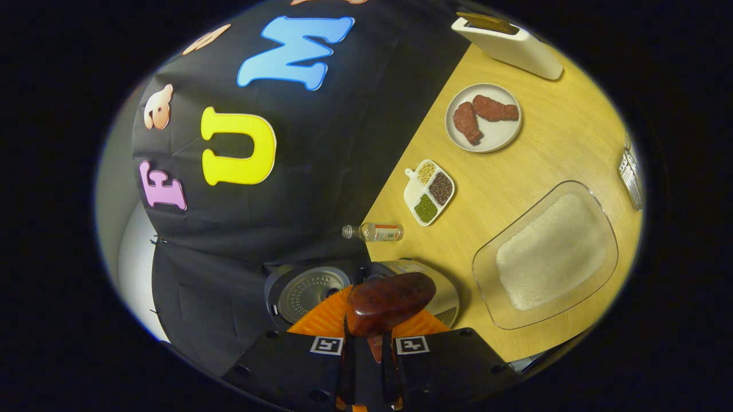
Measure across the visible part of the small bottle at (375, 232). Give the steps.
Actual span: about 19.4 cm
Opposite edges: (342, 232), (403, 232)
Span in the image = 403 - 342 = 61 px
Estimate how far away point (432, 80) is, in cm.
46.2
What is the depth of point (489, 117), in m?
0.285
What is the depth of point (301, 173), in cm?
65.3
